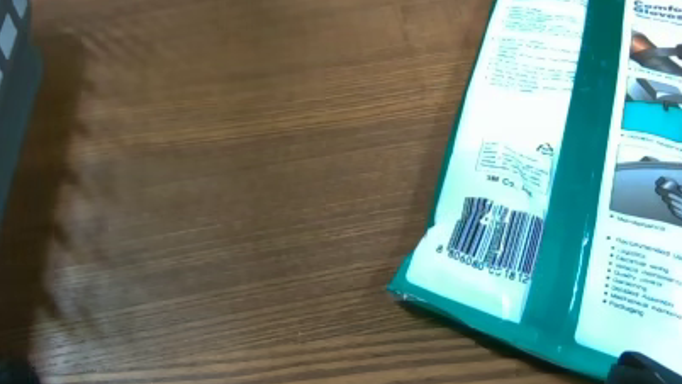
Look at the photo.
Let me know the depth of the point at <365, 60>. Reply in plain English. -> The point at <365, 60> lies at roughly 34 centimeters from the camera.
Let me know the depth of the point at <258, 349>. Reply in plain English. -> The point at <258, 349> lies at roughly 23 centimeters from the camera.
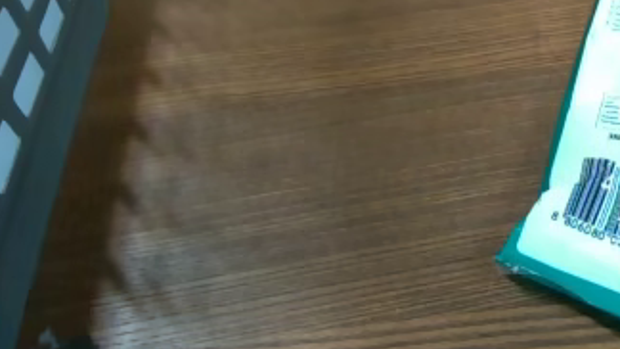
Let me know the depth of the point at <100, 232>. Reply in plain English. -> The point at <100, 232> lies at roughly 29 centimeters from the camera.
Let me know the depth of the point at <439, 73>. Reply in plain English. -> The point at <439, 73> lies at roughly 30 centimeters from the camera.
